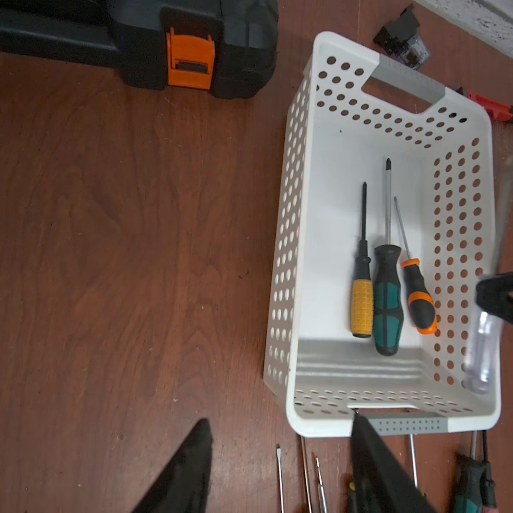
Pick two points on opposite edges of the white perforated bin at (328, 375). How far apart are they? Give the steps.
Real span ≈ 29.7 cm
Edges: (371, 50), (383, 433)
Span in pixels = sqrt((383 - 371)^2 + (433 - 50)^2) = 383 px
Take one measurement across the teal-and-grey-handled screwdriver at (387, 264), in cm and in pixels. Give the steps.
Real span ≈ 20.7 cm
Edges: (387, 355), (389, 159)
Span in pixels = sqrt((389 - 387)^2 + (355 - 159)^2) = 196 px
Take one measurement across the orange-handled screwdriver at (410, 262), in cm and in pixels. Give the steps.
Real span ≈ 15.2 cm
Edges: (396, 197), (427, 334)
Span in pixels = sqrt((427 - 396)^2 + (334 - 197)^2) = 140 px
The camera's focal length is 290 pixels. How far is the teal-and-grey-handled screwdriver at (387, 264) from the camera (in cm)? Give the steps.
Distance = focal length * real span / span in pixels = 290 * 20.7 / 196 = 30.6 cm
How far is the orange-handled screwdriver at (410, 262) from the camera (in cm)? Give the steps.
Distance = focal length * real span / span in pixels = 290 * 15.2 / 140 = 31.5 cm
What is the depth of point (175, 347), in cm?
24.7
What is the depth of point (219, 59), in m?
0.235
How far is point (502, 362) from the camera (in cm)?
38.3
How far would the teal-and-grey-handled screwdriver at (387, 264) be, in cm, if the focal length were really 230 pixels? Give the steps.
Distance = focal length * real span / span in pixels = 230 * 20.7 / 196 = 24.3 cm
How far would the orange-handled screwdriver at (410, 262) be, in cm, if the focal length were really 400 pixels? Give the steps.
Distance = focal length * real span / span in pixels = 400 * 15.2 / 140 = 43.4 cm
